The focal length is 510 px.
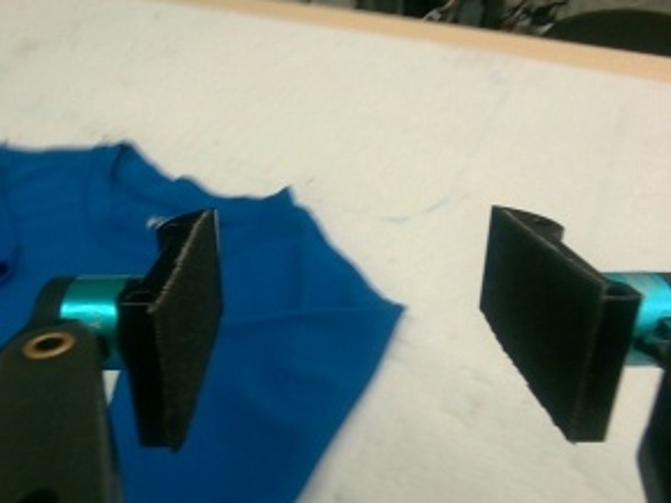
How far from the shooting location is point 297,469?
177 mm

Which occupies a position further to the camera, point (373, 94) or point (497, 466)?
point (373, 94)

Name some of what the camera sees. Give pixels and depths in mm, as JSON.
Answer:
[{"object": "shirt", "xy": [276, 355], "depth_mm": 207}]

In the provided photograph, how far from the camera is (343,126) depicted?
1.084 ft

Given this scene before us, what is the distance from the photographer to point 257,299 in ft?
0.749

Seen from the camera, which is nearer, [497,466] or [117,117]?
[497,466]

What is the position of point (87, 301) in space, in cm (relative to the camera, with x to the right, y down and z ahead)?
(-3.9, 0.8, 7.7)

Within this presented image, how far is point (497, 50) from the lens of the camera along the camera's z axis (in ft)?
1.284

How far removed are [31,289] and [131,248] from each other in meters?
0.052

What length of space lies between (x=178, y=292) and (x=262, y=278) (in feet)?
0.511

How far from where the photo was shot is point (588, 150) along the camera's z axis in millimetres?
300

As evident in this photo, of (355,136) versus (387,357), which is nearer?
(387,357)

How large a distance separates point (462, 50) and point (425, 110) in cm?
9.2

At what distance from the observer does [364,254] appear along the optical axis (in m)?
0.252

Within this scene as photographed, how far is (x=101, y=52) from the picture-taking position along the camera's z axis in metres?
0.437

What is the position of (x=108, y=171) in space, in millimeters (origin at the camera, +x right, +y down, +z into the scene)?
(-138, -49, 298)

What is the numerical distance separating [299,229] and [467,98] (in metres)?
0.169

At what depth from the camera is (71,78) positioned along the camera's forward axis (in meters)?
0.405
